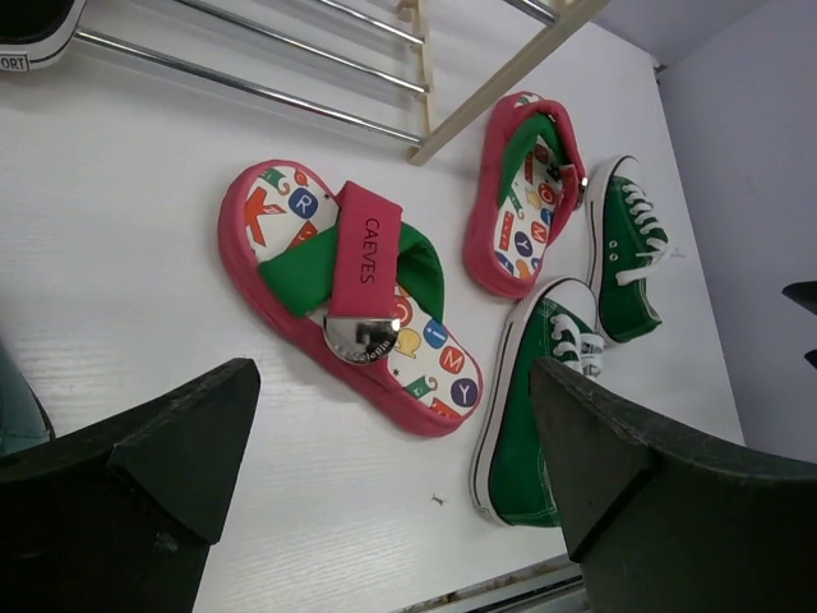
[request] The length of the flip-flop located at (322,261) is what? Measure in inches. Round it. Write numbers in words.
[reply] ten inches
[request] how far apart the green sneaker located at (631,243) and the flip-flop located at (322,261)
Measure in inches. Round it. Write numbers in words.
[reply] fifteen inches
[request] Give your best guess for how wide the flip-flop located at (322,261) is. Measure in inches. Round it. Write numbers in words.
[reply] five inches
